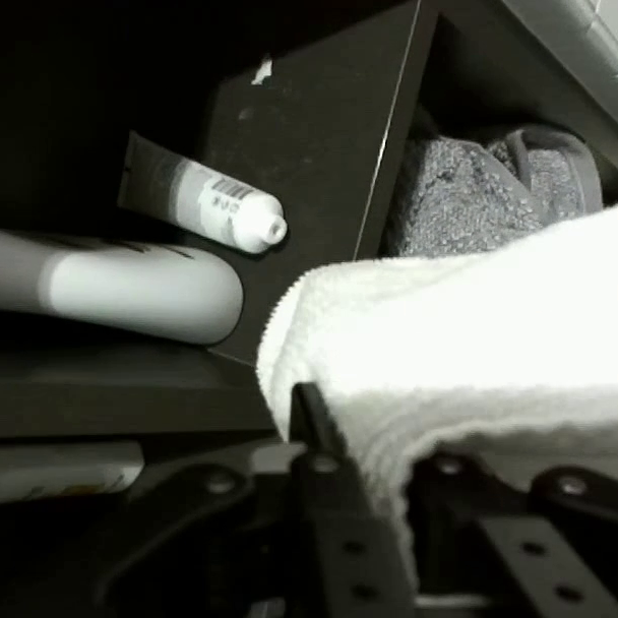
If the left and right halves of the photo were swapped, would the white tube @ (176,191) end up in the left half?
no
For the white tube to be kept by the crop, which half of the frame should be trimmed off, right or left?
right
